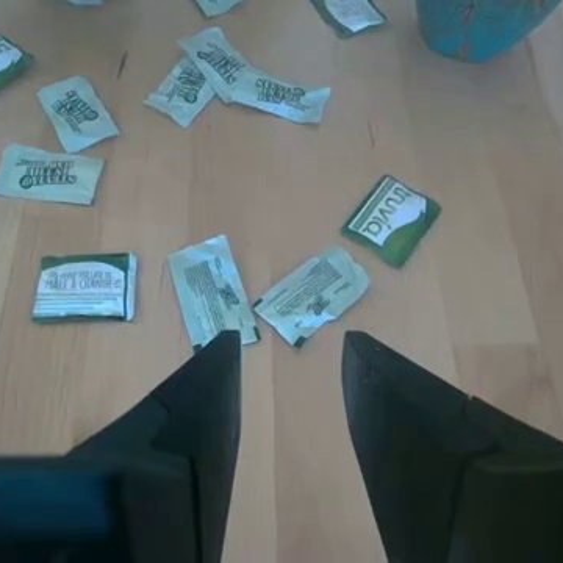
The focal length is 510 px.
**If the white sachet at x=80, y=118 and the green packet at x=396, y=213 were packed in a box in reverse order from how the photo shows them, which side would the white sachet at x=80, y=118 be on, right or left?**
right

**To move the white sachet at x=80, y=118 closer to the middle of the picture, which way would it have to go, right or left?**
right

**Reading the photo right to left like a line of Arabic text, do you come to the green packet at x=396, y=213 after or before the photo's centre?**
before

